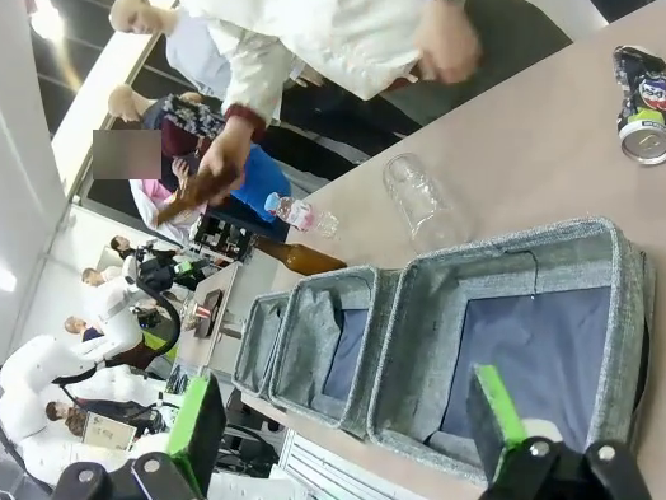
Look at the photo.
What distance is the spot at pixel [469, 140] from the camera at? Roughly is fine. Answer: Close to 69 cm.
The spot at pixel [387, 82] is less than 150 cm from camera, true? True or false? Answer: true
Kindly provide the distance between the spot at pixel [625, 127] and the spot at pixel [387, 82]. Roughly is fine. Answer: Around 51 cm, point to point.
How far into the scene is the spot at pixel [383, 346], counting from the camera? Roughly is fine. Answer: Roughly 53 cm from the viewpoint.
